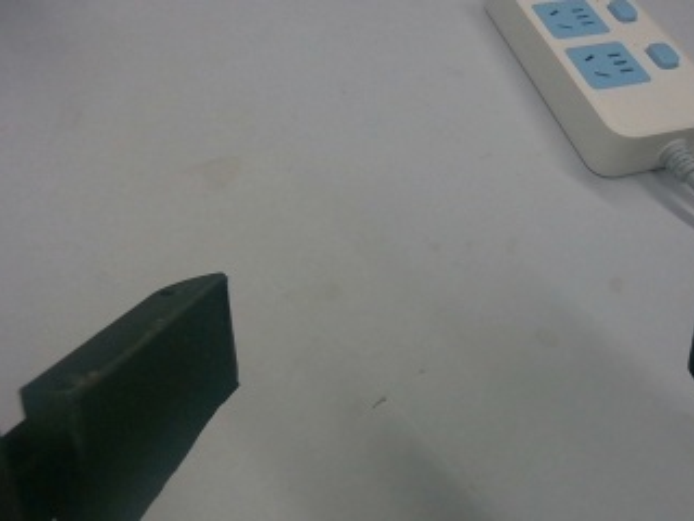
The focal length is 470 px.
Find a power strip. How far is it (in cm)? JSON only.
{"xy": [632, 100], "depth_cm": 22.4}
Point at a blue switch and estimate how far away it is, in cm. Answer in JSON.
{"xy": [662, 53], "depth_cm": 24.1}
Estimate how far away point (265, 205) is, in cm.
21.7
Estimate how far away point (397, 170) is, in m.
0.231
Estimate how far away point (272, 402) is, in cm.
17.0
